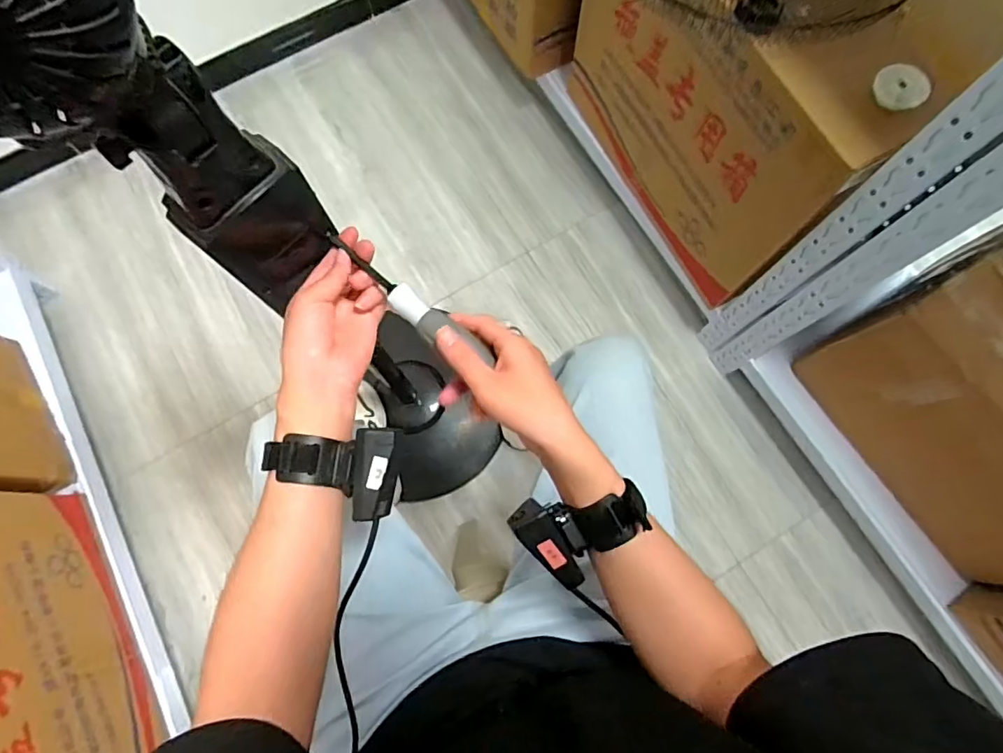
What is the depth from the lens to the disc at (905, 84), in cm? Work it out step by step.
Edges: (871, 87), (932, 87)
Real span across the line of sight ≈ 7.4 cm
Apparent span = 932 - 871 = 61 px
Focal length ≈ 540 px
Distance from the camera = focal length * real span / apparent span = 540 * 7.4 / 61 = 65.5 cm
